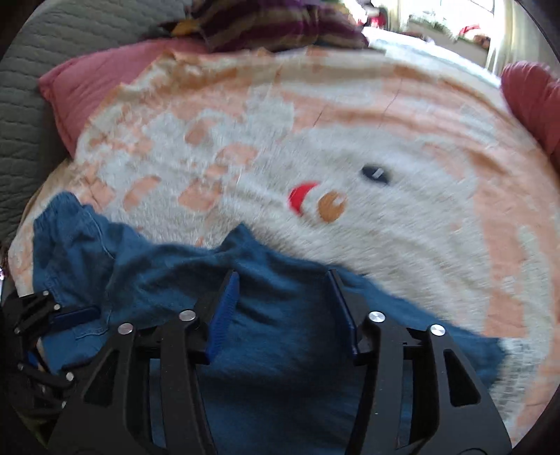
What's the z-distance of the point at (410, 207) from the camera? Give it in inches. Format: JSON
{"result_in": 6.5}

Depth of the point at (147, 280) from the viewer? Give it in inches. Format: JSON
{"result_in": 5.0}

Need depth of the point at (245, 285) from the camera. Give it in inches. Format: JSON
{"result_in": 4.7}

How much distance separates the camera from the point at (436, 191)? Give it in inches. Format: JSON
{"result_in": 6.8}

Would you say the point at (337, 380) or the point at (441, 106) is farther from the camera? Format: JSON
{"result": "point at (441, 106)"}

